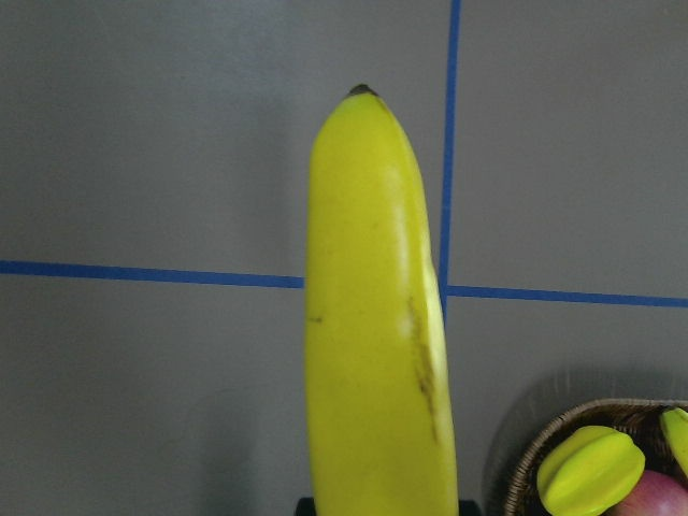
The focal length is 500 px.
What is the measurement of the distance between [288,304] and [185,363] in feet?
0.32

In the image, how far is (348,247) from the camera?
130mm

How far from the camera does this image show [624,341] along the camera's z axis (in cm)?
53.3

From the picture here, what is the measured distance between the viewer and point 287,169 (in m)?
0.44

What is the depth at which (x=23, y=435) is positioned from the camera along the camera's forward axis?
1.244 feet

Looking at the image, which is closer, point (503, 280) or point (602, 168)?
point (503, 280)

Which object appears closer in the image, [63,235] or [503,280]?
[63,235]

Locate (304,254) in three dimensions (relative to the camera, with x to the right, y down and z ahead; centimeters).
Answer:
(-3.5, -0.2, 44.0)

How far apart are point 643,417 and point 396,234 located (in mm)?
503

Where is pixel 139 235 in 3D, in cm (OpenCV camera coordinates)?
(-16.7, -1.6, 40.3)

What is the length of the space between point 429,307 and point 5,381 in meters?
0.38

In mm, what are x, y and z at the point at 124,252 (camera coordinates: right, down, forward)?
(-178, -3, 400)

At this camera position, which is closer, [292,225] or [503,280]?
[292,225]

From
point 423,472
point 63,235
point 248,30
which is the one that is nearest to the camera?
point 423,472

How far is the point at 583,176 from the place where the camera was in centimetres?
52.0

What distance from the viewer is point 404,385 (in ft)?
0.39

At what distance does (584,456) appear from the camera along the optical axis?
1.469ft

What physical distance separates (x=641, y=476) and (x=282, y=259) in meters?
0.40

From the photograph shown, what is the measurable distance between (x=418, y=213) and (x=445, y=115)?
371 mm

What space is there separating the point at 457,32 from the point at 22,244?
426mm

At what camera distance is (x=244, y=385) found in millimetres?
425

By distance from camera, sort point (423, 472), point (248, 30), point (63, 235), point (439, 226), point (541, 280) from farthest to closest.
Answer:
point (541, 280) → point (439, 226) → point (248, 30) → point (63, 235) → point (423, 472)

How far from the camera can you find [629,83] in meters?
0.54
